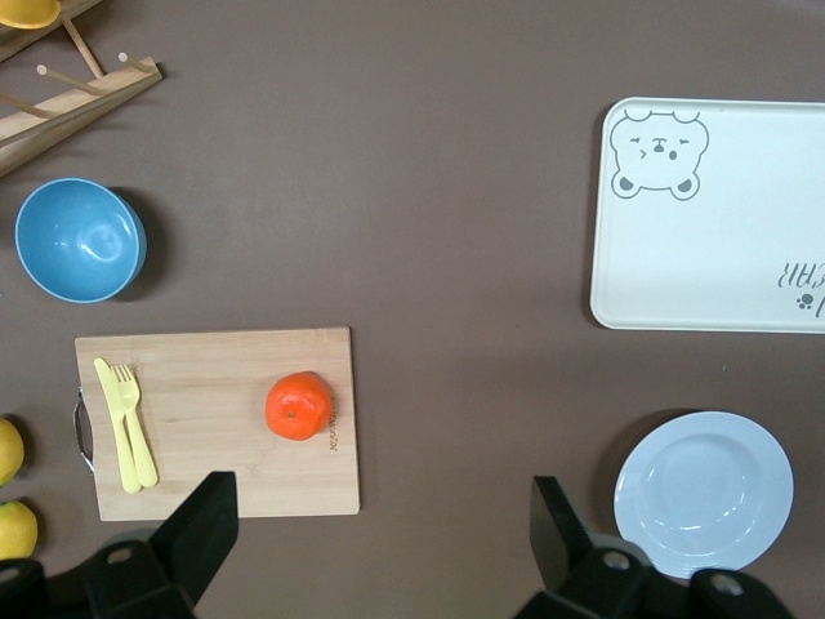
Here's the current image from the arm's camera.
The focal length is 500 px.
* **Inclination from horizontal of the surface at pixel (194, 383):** 0 deg
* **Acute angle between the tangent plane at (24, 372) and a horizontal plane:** 0 deg
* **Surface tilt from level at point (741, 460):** 21 deg
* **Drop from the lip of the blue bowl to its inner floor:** 3.9 cm
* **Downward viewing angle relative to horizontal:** 82 deg
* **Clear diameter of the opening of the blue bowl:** 12.3 cm
